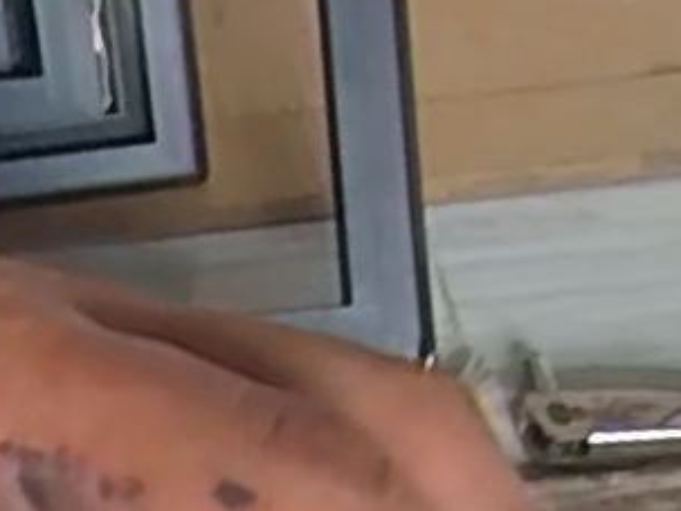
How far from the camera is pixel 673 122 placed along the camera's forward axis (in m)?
1.125

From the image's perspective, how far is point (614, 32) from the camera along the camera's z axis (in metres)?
1.186

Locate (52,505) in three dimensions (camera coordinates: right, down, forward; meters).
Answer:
(-0.027, 0.023, 0.154)

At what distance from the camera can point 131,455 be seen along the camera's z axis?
0.151 metres

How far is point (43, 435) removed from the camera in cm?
15.3

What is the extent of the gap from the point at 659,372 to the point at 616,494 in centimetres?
10.6

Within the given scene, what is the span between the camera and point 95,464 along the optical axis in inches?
5.95

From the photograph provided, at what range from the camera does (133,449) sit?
5.94 inches

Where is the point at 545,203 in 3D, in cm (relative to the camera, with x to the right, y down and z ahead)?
(13.3, -3.4, 106.3)

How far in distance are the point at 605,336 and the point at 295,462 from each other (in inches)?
33.49

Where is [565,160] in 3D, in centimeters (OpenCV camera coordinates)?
(15.3, -6.4, 111.0)

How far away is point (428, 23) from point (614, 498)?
40.5 cm

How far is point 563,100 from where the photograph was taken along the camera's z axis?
114.8 cm

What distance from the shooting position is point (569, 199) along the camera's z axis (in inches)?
41.95

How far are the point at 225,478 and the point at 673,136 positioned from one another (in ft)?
3.293

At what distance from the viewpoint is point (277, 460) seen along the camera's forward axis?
14.8 cm
